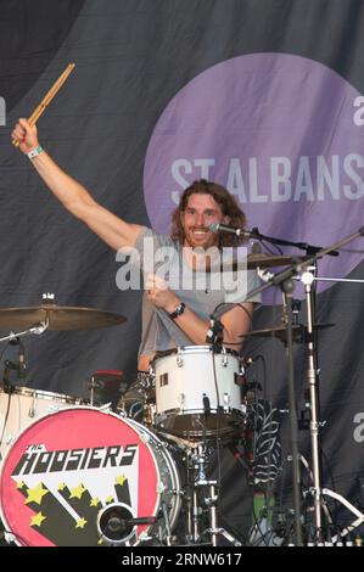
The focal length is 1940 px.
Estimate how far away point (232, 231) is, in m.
7.270
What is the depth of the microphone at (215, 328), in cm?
749.8
